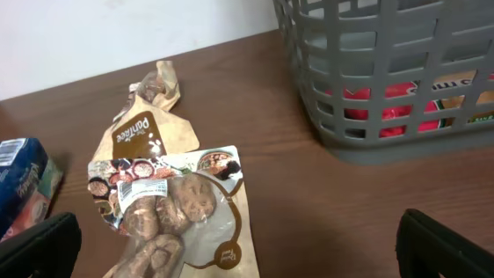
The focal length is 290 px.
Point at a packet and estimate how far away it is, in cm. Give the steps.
Location: (170, 198)
Endpoints: (113, 227), (247, 215)
Size in the image = √((247 - 113)² + (227 - 215)²) = 135 px
Real size ≈ 12.5 cm
Distance from the camera = focal length · real size / size in the image = 290 · 12.5 / 135 = 26.9 cm
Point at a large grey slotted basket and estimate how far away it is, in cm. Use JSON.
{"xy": [383, 27], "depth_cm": 17.2}
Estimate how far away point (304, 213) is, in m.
0.264
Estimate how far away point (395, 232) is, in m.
0.230
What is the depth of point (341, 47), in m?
0.201
